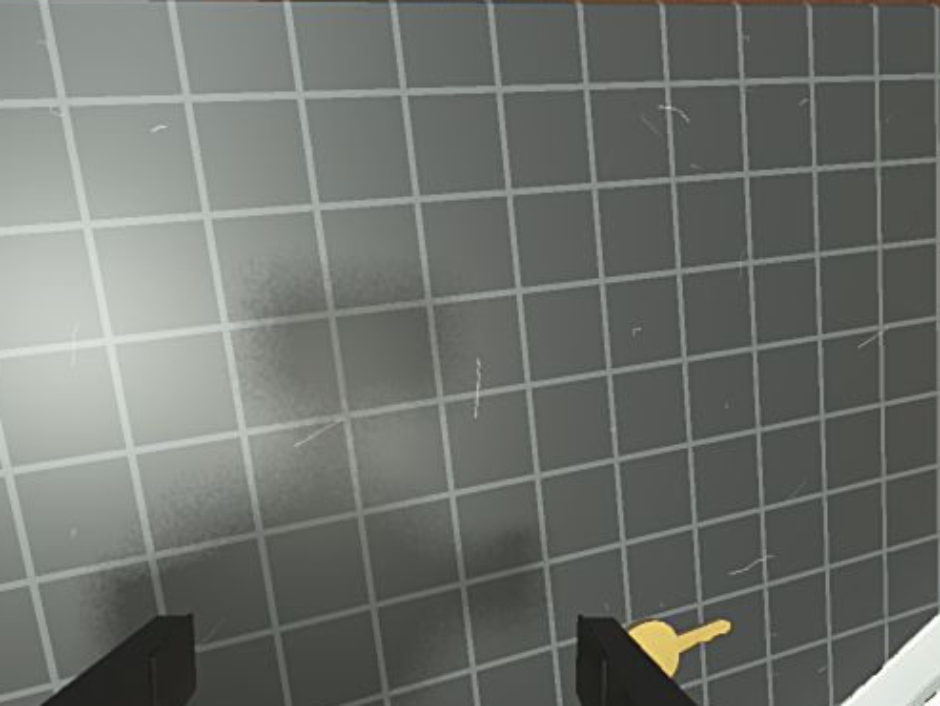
- Which way should you move, and how far in each direction, so you point directly at the spot at pixel (20, 37)? Answer in a sentence.
- Shift 9.4 cm to the left and 14.4 cm up.
- Quick one: depth of the key at (670, 640)? Tell me briefly.
- Somewhere near 25.2 cm.
- to reach the spot at pixel (208, 39) the gripper should move how much each direction in its frame
Reply in plain English.
- Should be 5.1 cm to the left, 14.9 cm up and 5.4 cm forward.
- My fingers vs the key at (670, 640): how far apart, left to right? Answer in a sentence.
- That's 9.9 cm to the right.
